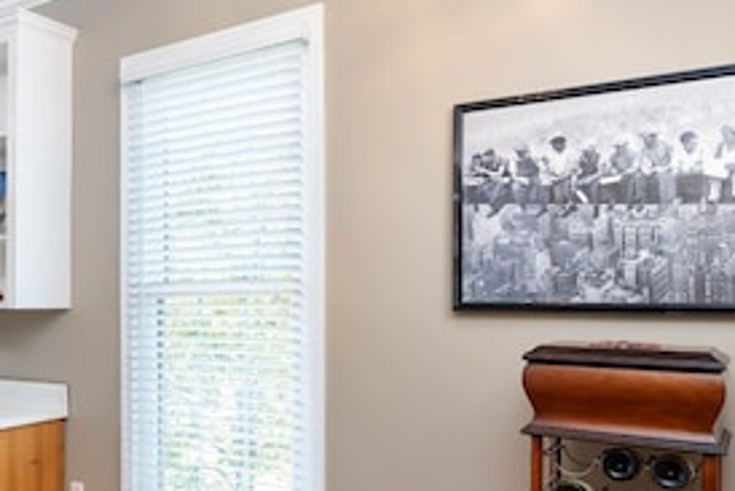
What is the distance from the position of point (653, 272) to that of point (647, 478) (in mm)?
565

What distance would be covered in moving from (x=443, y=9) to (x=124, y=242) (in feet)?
4.92

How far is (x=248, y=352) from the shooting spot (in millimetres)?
2867

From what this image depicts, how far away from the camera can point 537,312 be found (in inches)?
96.4

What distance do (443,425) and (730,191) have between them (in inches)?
39.9

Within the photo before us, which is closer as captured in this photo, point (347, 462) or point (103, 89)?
point (347, 462)

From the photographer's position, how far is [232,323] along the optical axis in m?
2.90

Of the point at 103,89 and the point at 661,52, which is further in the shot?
the point at 103,89

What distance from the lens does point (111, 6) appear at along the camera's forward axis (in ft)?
10.7

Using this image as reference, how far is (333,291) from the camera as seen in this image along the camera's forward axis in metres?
2.73

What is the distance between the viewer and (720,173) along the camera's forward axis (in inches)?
90.3

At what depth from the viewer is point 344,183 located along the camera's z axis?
2738 mm

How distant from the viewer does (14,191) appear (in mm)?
3049

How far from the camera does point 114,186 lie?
3173 millimetres

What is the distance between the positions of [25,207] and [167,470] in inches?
49.1

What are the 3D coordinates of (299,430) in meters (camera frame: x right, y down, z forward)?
(-0.26, 0.66, 2.76)

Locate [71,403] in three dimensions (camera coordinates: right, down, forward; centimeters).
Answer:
(-130, 70, 320)

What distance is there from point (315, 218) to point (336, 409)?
2.18ft

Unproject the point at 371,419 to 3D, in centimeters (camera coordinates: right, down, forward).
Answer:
(-1, 59, 265)

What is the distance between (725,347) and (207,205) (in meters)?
1.73

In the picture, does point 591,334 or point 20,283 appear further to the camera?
point 20,283
